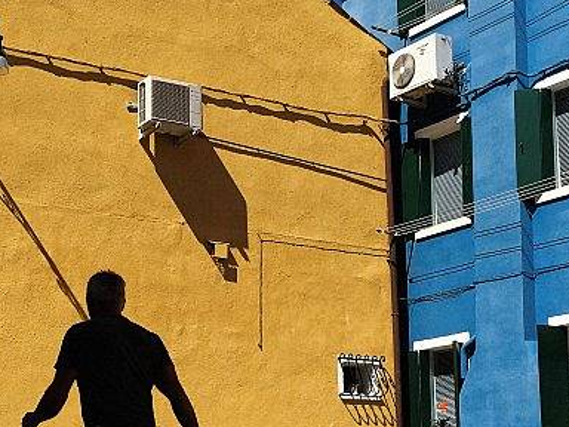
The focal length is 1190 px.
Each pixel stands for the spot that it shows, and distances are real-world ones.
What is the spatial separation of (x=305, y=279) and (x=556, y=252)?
301 cm

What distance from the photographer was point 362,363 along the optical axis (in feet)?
49.1

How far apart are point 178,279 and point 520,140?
4.42 meters

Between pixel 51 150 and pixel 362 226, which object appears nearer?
pixel 51 150

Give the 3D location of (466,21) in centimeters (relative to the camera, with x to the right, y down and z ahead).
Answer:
(237, -250, 1582)

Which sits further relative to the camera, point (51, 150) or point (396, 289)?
point (396, 289)

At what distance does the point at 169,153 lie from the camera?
13.9 m

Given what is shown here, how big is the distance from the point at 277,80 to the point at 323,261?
7.75 feet

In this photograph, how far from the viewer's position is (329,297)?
14.9m

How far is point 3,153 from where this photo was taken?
12.7m

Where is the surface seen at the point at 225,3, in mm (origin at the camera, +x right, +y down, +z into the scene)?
(-733, -2603, 14922)

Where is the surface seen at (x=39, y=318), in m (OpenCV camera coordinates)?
(-2.61, 1.11, 12.52)

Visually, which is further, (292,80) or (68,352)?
(292,80)

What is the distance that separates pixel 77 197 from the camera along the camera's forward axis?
13.1 m

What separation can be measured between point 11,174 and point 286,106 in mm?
3935

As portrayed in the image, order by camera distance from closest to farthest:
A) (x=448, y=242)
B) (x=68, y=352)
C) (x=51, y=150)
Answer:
(x=68, y=352) → (x=51, y=150) → (x=448, y=242)

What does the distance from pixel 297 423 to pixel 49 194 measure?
403cm

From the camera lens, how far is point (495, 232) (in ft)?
47.8

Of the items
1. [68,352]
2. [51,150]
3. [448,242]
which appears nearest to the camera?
[68,352]

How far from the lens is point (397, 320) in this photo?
51.2 ft

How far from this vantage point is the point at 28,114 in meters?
12.9

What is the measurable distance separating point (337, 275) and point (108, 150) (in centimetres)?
344

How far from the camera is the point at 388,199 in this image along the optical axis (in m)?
15.9
